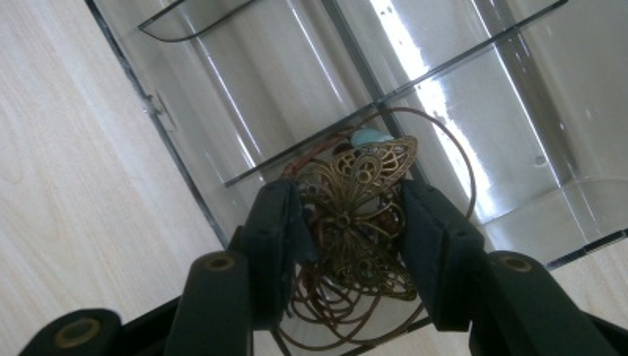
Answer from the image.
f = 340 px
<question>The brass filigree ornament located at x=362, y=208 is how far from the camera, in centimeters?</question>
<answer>~9.7 centimeters</answer>
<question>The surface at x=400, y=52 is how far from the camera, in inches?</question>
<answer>~5.2 inches</answer>
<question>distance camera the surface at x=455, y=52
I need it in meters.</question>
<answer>~0.131 meters</answer>
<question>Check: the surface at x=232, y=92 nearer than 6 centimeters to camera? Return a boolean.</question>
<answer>false</answer>
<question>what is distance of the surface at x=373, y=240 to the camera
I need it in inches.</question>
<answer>~3.9 inches</answer>
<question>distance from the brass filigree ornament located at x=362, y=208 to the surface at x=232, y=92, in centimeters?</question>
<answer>~7.7 centimeters</answer>
